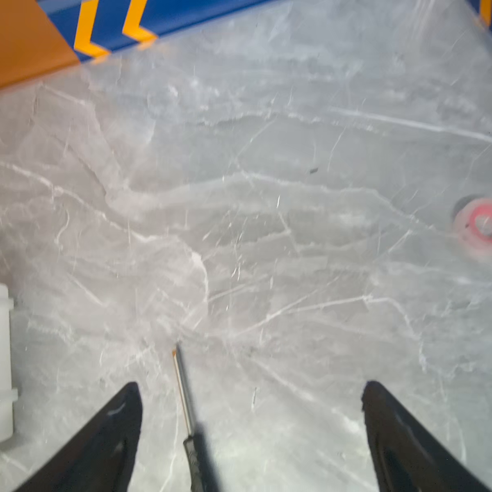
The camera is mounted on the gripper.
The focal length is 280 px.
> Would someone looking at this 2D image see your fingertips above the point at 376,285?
no
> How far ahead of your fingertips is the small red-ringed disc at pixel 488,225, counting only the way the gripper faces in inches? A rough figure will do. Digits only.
7
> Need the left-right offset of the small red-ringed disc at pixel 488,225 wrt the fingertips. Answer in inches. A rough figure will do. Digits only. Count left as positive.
-9
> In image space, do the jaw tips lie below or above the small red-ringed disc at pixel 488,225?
below
